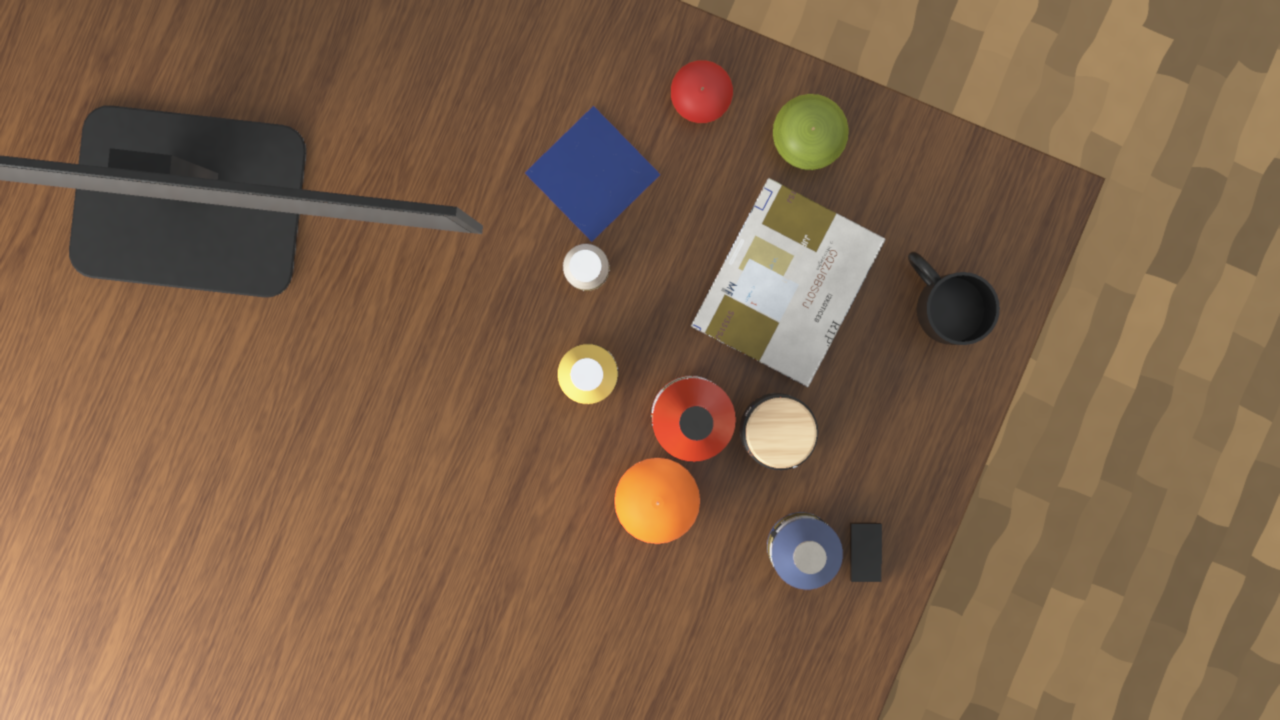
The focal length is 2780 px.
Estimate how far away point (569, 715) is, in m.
2.736
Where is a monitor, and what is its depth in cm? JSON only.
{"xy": [197, 229], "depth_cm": 272.2}
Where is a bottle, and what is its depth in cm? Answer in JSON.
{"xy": [693, 418], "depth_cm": 243.2}
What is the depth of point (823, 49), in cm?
345.5
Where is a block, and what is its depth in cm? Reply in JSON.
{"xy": [865, 552], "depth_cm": 271.5}
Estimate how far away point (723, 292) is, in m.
2.706
